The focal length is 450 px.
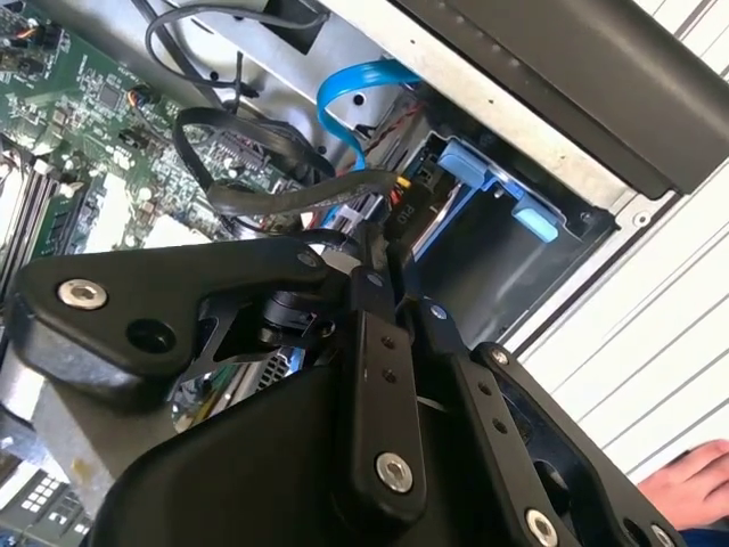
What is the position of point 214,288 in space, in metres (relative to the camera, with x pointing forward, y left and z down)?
(0.087, 0.029, 0.003)

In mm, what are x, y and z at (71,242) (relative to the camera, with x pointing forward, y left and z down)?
(329, 214, -22)

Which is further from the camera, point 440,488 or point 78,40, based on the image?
point 78,40

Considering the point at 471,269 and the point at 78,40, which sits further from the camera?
the point at 78,40

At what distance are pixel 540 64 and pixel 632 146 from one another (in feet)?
0.122

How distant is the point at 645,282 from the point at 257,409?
33.7cm

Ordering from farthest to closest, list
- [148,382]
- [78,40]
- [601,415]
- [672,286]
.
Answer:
[601,415], [672,286], [78,40], [148,382]

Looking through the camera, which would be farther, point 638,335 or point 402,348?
point 638,335

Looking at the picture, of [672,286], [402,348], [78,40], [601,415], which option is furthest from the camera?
[601,415]

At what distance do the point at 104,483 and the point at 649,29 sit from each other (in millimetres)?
166

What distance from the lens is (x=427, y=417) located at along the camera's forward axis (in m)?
0.091

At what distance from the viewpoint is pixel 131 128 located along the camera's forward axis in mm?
291

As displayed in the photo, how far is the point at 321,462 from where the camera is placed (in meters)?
0.071

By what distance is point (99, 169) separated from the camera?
304 millimetres

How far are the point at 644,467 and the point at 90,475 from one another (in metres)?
0.473

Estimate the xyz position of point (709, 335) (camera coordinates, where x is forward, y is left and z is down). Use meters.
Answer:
(0.339, -0.263, 0.049)

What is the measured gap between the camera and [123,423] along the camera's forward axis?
68 millimetres

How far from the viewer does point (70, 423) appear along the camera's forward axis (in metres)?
0.065

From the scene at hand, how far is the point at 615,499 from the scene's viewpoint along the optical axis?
0.271ft

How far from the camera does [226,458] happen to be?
0.064 m

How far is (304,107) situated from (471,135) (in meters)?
0.163

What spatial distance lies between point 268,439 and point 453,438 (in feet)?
0.120

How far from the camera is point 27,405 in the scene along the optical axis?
7.1 centimetres
